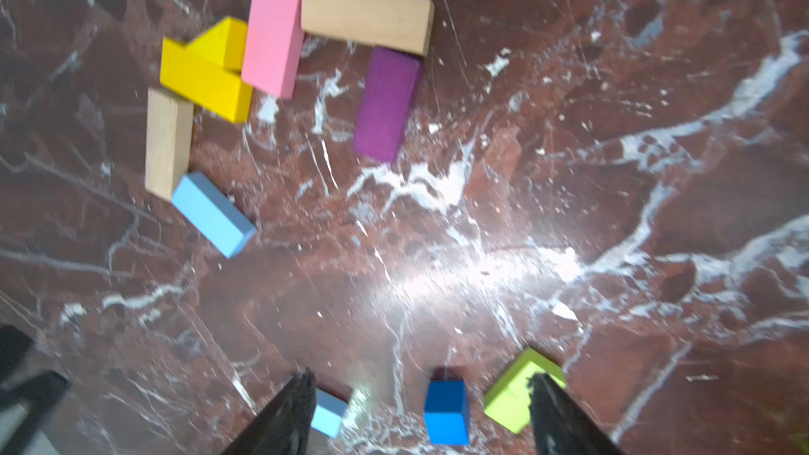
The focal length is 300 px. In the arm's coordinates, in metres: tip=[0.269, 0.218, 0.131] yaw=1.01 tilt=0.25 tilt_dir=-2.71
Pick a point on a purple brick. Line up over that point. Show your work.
Purple brick: pixel (394, 68)
Going straight down, the gripper lands at: (461, 230)
Gap right in the image ≈ -0.043 m
Gap up in the image ≈ 0.096 m
Image right, in the arm's axes = (cos(yaw), sin(yaw)) = (cos(1.01), sin(1.01)) = (0.532, 0.847)
Image up, in the arm's axes = (-sin(yaw), cos(yaw)) = (-0.847, 0.532)
Move = gap right × image right + gap up × image up = -0.043 × (0.532, 0.847) + 0.096 × (-0.847, 0.532) = (-0.104, 0.015) m
New position = tip + move = (0.269, 0.218) + (-0.104, 0.015) = (0.165, 0.233) m
Distance to move = √((-0.104)² + 0.015²) = 0.105 m
Lined up already (within 0.02 m)? 0.105 ≥ 0.02, so no
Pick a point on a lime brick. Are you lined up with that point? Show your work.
Lime brick: pixel (507, 398)
Going straight down, the gripper lands at: (461, 230)
Gap right in the image ≈ 0.042 m
Gap up in the image ≈ -0.115 m
Image right, in the arm's axes = (cos(yaw), sin(yaw)) = (cos(1.01), sin(1.01)) = (0.532, 0.847)
Image up, in the arm's axes = (-sin(yaw), cos(yaw)) = (-0.847, 0.532)
Move = gap right × image right + gap up × image up = 0.042 × (0.532, 0.847) + (-0.115) × (-0.847, 0.532) = (0.120, -0.026) m
New position = tip + move = (0.269, 0.218) + (0.120, -0.026) = (0.389, 0.192) m
Distance to move = √(0.120² + (-0.026)²) = 0.123 m
Lined up (within 0.02 m)? 0.123 ≥ 0.02, so no
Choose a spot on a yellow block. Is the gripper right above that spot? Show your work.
Yellow block: pixel (212, 86)
Going straight down, the gripper lands at: (461, 230)
Gap right in the image ≈ -0.171 m
Gap up in the image ≈ 0.088 m
Image right, in the arm's axes = (cos(yaw), sin(yaw)) = (cos(1.01), sin(1.01)) = (0.532, 0.847)
Image up, in the arm's axes = (-sin(yaw), cos(yaw)) = (-0.847, 0.532)
Move = gap right × image right + gap up × image up = -0.171 × (0.532, 0.847) + 0.088 × (-0.847, 0.532) = (-0.166, -0.098) m
New position = tip + move = (0.269, 0.218) + (-0.166, -0.098) = (0.103, 0.120) m
Distance to move = √((-0.166)² + (-0.098)²) = 0.193 m
Lined up (within 0.02 m)? 0.193 ≥ 0.02, so no
